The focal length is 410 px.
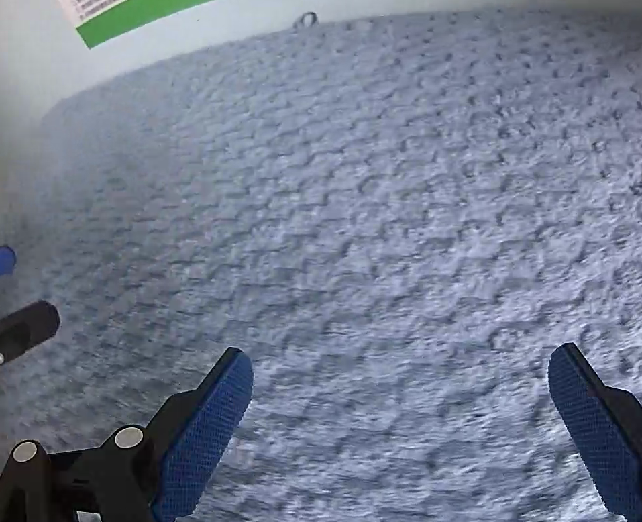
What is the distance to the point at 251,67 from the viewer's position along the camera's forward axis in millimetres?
404

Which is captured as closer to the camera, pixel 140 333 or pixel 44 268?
pixel 140 333

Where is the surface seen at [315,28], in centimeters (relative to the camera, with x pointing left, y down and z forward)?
(1.6, -26.0, 41.5)

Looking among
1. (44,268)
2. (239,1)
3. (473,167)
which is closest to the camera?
(473,167)

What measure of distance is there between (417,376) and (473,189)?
11.6 cm

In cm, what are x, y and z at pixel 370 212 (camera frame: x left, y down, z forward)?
(-2.9, -2.9, 24.5)

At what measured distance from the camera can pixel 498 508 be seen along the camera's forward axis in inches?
5.38

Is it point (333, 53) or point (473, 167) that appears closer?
point (473, 167)

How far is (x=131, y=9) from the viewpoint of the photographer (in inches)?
19.54

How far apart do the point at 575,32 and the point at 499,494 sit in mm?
372

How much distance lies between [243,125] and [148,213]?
10.9 centimetres

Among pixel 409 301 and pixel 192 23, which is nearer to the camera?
pixel 409 301

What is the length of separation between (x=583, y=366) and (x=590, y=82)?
0.870ft

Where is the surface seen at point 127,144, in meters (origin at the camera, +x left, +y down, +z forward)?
(0.217, -0.122, 0.407)

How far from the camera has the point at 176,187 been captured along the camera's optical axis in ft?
1.072

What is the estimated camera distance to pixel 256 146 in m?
0.317

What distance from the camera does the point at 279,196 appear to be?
0.907ft

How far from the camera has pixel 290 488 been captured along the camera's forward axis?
0.172 metres

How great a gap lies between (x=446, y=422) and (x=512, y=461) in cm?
3.5

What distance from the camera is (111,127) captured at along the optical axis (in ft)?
1.494

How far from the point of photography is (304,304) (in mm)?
226

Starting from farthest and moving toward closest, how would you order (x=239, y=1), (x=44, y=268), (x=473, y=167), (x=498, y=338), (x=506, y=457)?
(x=239, y=1)
(x=44, y=268)
(x=473, y=167)
(x=498, y=338)
(x=506, y=457)

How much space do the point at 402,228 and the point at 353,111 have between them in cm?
12.3
